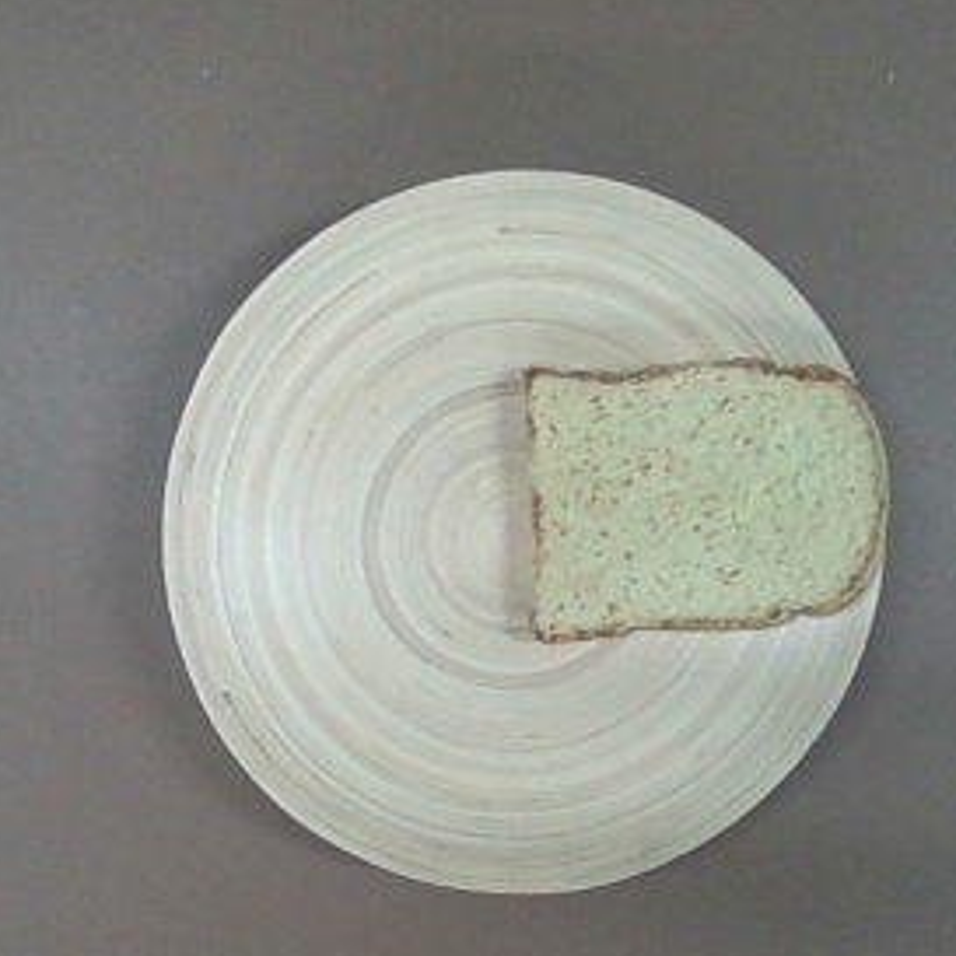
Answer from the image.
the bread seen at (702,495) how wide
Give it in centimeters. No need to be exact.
14
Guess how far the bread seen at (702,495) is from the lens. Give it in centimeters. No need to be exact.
56
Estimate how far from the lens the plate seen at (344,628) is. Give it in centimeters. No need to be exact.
60
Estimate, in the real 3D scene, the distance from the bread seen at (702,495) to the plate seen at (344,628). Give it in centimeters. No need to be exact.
16
